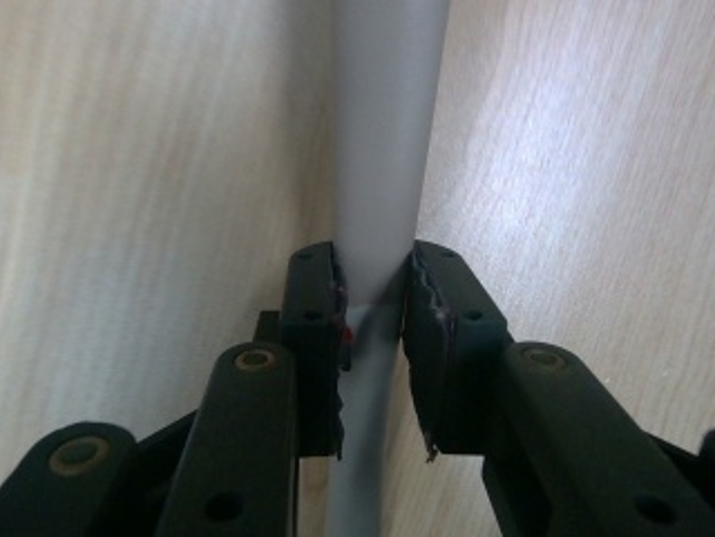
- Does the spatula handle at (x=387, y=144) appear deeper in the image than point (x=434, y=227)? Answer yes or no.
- No
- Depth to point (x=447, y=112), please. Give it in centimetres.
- About 12.4 centimeters
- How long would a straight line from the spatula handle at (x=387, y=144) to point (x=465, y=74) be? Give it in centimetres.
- About 5.6 centimeters
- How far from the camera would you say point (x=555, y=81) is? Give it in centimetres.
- About 12.5 centimeters
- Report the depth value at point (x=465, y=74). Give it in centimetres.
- About 12.4 centimeters
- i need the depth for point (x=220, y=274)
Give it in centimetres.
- About 12.4 centimeters
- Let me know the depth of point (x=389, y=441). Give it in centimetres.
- About 12.5 centimeters
